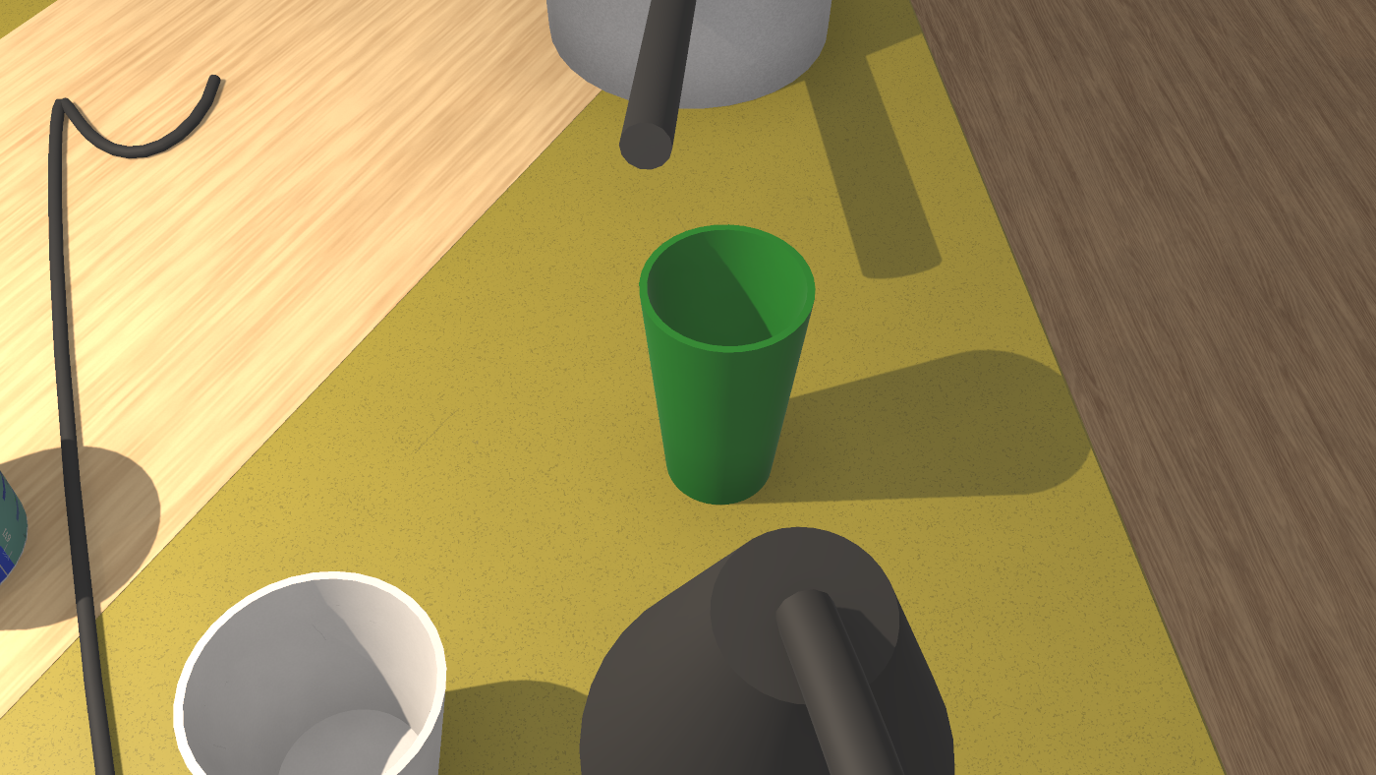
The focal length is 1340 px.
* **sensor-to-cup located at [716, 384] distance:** 19.7 in
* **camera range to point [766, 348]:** 19.2 in
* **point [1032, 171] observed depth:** 82.7 in
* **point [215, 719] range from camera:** 17.8 in
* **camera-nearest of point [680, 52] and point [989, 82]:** Point [680, 52]
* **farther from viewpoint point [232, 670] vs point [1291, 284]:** Point [1291, 284]
